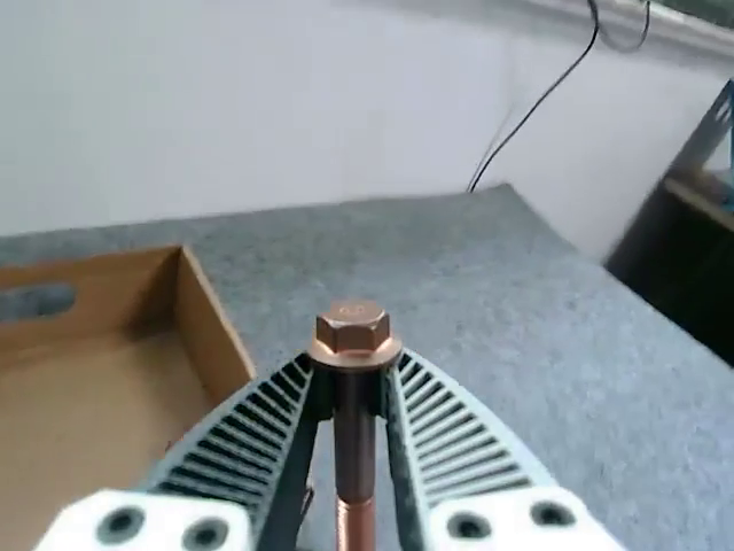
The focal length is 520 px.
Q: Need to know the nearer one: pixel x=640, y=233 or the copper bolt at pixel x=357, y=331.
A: copper bolt at pixel x=357, y=331
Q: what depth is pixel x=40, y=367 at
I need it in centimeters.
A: 31.4
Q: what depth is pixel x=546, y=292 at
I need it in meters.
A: 0.565
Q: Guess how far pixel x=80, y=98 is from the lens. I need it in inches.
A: 14.4
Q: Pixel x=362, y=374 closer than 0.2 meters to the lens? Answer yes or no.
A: yes
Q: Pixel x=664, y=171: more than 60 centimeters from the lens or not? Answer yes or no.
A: yes
